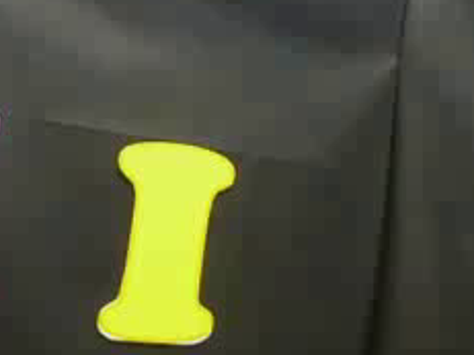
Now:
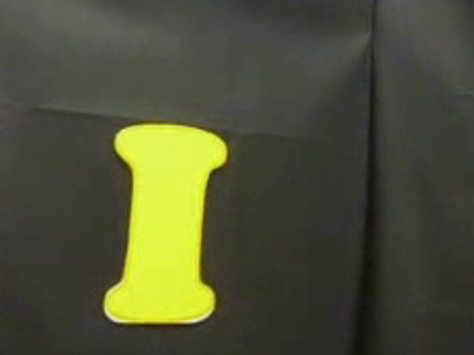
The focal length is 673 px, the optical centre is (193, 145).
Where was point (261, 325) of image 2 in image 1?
[260, 350]
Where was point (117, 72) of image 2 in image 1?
[127, 89]
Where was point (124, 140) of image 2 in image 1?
[128, 157]
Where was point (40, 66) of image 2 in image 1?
[48, 80]
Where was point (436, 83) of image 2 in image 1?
[459, 108]
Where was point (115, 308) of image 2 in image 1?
[110, 325]
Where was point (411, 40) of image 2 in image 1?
[437, 63]
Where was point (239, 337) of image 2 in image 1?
out of view
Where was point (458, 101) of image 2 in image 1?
out of view
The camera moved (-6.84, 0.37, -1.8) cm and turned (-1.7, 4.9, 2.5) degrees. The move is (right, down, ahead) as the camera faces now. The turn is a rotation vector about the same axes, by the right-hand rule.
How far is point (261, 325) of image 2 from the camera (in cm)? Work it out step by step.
Same point in image 1: (260, 350)
Lens distortion: too large to triangulate
Depth by eye ≈ 94.8 cm
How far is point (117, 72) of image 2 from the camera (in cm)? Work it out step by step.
Same point in image 1: (127, 89)
Lens distortion: too large to triangulate
Depth by eye ≈ 92.5 cm
